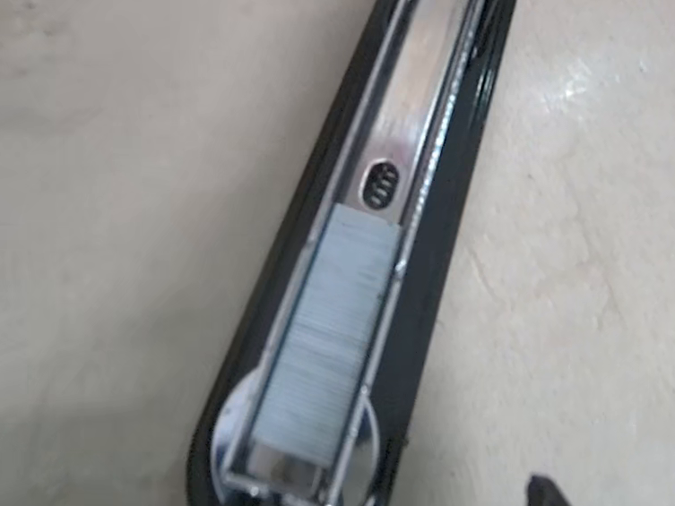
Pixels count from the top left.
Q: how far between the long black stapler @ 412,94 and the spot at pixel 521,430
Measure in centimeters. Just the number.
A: 6.8
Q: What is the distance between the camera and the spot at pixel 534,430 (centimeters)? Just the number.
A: 12.5
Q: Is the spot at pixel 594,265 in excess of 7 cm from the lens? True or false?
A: true
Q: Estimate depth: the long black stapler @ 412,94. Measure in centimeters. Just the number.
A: 11.9
